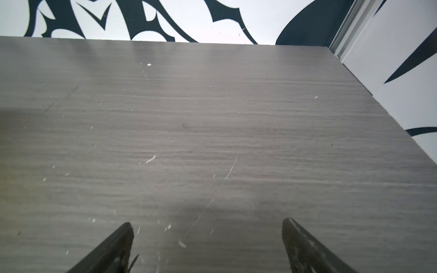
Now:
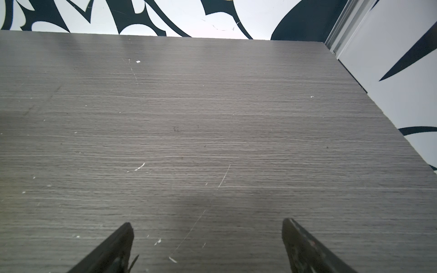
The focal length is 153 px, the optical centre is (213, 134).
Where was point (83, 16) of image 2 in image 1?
[99, 24]
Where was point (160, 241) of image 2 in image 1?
[169, 227]
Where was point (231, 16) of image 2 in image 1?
[237, 23]
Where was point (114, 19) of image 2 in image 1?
[127, 26]
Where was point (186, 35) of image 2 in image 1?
[194, 41]
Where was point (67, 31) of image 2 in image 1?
[83, 37]
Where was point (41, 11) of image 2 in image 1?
[61, 20]
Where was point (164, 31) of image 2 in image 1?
[173, 37]
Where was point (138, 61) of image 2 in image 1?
[149, 64]
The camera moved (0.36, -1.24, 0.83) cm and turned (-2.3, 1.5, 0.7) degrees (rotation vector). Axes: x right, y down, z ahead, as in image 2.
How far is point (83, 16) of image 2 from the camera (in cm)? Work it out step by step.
Same point in image 1: (99, 24)
Lens distortion: small, but non-square pixels can throw off triangulation
Depth by eye ≈ 36.5 cm
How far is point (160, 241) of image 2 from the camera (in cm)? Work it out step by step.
Same point in image 1: (169, 227)
Lens distortion: small, but non-square pixels can throw off triangulation
Depth by eye ≈ 12.7 cm
